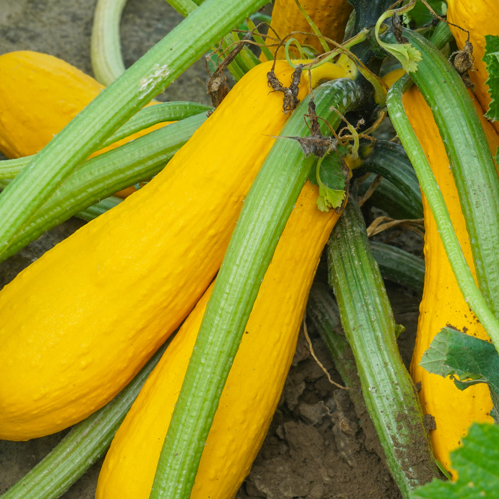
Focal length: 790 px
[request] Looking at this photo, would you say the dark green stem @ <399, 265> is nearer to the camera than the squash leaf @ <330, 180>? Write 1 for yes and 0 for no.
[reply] 0
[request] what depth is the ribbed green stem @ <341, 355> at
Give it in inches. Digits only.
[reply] 19.6
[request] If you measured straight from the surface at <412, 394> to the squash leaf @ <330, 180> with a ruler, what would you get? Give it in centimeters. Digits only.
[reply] 12.8
